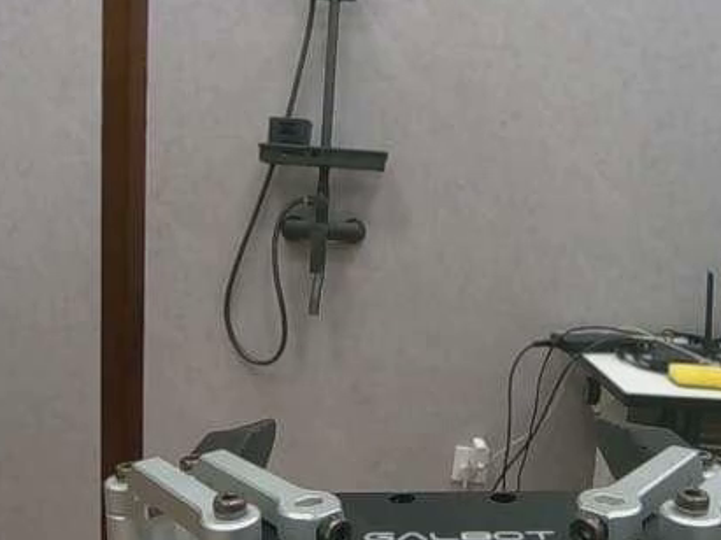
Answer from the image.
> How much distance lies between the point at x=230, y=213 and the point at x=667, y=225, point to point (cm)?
It's about 103.3 centimeters.
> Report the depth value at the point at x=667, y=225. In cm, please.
I'd say 160.4 centimeters.
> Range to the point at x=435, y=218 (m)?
It's 1.624 meters away.
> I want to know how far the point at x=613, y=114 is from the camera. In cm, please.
The depth is 158.1 centimeters.
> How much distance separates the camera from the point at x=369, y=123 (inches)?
It's roughly 63.2 inches from the lens.
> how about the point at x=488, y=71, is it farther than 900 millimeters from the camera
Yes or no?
yes
